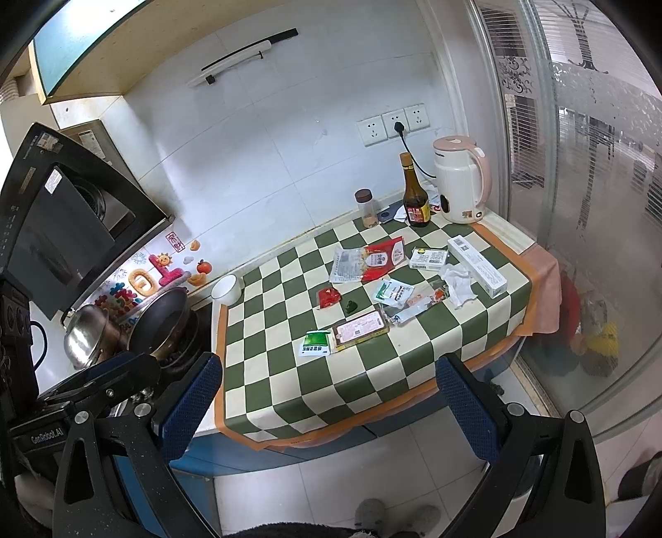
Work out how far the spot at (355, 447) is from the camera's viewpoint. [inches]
About 40.3 inches from the camera.

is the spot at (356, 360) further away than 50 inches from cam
No

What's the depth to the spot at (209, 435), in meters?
Looks like 0.630 meters.

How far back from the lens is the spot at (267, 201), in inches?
It's roughly 31.1 inches from the lens.

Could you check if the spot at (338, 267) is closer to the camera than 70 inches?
Yes

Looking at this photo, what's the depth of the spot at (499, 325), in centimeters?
51.3 centimeters.

